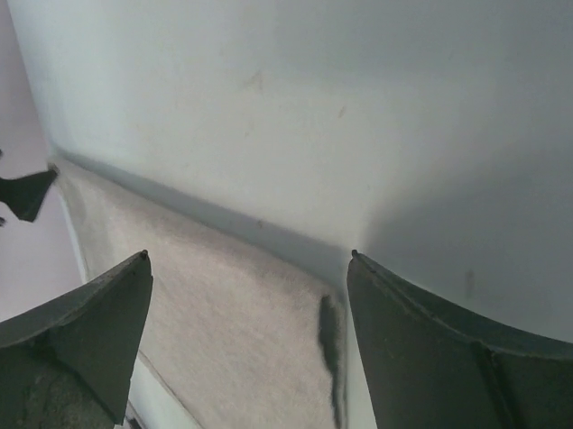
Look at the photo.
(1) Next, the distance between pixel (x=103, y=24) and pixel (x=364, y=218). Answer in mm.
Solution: approx. 253 millimeters
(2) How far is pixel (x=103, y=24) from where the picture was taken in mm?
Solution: approx. 277 millimeters
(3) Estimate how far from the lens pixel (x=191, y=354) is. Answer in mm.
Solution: approx. 337 millimeters
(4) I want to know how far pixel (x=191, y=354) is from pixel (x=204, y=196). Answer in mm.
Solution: approx. 171 millimeters
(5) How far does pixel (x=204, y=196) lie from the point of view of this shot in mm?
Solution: approx. 238 millimeters
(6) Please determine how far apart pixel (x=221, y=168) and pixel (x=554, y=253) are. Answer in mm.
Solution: approx. 154 millimeters
